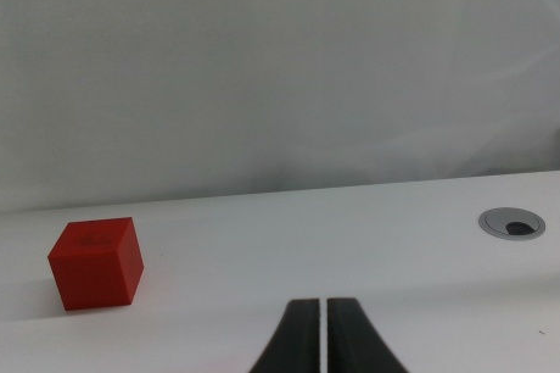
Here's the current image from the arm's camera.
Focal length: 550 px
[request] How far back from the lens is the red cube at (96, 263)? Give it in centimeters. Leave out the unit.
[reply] 40.8
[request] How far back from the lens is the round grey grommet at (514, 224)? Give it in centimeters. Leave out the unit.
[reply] 49.6
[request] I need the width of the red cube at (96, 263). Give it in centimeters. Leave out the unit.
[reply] 7.0
